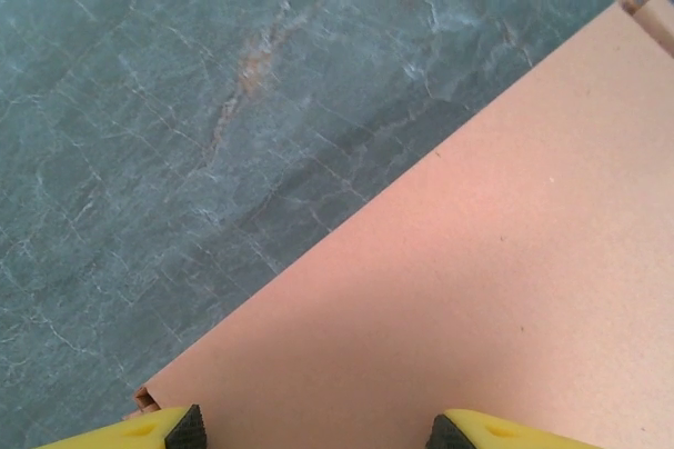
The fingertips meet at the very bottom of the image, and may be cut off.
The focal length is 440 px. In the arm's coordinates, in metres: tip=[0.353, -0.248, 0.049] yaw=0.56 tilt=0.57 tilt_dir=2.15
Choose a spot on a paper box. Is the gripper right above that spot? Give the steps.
Paper box: pixel (463, 311)
Spot straight below the gripper: (319, 426)
Offset right in the image: about 0.033 m
Offset up in the image: about 0.024 m
Image right, in the arm's axes = (cos(yaw), sin(yaw)) = (cos(0.56), sin(0.56)) = (0.847, 0.531)
Image up, in the arm's axes = (-sin(yaw), cos(yaw)) = (-0.531, 0.847)
Move = offset right * image right + offset up * image up = 0.033 * (0.847, 0.531) + 0.024 * (-0.531, 0.847) = (0.015, 0.038) m
New position = tip + move = (0.353, -0.248) + (0.015, 0.038) = (0.368, -0.210) m
Length of the move = sqrt(0.015^2 + 0.038^2) = 0.041 m
Lined up (within 0.02 m)? 0.041 >= 0.02, so no
